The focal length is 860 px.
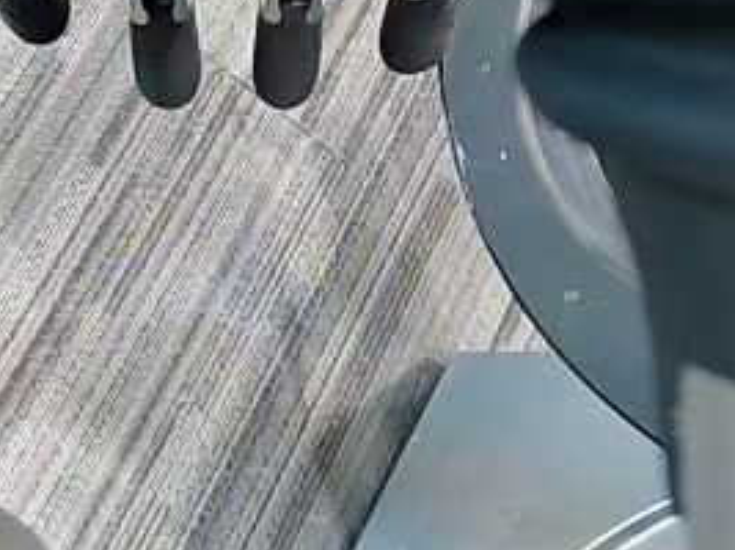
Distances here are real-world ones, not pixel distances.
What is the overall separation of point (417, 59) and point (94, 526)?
1.694 feet

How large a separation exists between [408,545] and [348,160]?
0.992 ft

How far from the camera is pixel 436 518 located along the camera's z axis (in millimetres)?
629

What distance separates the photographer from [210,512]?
24.97 inches

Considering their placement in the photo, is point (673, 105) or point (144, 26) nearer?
point (673, 105)

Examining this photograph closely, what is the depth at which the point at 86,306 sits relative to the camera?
1.942 ft

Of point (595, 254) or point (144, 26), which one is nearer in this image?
point (144, 26)

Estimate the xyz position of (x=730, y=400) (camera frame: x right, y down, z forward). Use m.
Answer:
(0.029, 0.010, 0.076)

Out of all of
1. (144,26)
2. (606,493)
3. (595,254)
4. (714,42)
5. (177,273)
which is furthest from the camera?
(177,273)

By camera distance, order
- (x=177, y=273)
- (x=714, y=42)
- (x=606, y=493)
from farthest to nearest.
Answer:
1. (x=177, y=273)
2. (x=606, y=493)
3. (x=714, y=42)

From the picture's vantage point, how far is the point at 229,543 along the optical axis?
64.1cm

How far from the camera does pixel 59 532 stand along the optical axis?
574 millimetres

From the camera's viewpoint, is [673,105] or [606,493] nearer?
[673,105]

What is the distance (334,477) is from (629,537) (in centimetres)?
24.0

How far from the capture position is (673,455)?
0.288ft

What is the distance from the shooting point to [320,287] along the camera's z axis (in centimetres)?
69.3

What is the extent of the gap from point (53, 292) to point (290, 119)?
0.23 m

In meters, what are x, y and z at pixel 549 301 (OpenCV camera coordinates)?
(0.099, 0.015, 0.510)

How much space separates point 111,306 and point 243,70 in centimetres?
21.3

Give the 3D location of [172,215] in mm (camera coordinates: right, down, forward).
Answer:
(-146, -44, 630)

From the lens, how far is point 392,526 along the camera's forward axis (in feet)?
2.15

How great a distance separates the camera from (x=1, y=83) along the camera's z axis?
0.57 metres

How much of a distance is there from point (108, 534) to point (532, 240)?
352 millimetres
